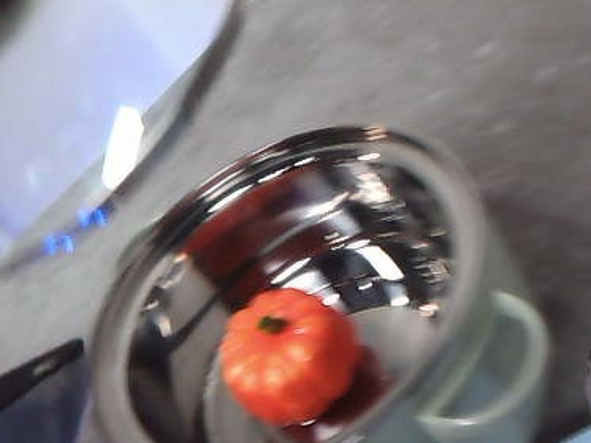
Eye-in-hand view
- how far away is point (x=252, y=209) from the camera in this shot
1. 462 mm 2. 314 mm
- 1. 462 mm
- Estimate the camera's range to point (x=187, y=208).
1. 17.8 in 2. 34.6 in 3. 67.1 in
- 1. 17.8 in
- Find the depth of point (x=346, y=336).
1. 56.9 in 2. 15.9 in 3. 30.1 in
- 2. 15.9 in
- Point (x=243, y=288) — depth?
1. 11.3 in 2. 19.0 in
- 2. 19.0 in
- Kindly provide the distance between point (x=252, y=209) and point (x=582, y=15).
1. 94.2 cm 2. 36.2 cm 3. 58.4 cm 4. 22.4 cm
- 2. 36.2 cm
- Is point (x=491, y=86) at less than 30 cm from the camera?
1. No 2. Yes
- 1. No
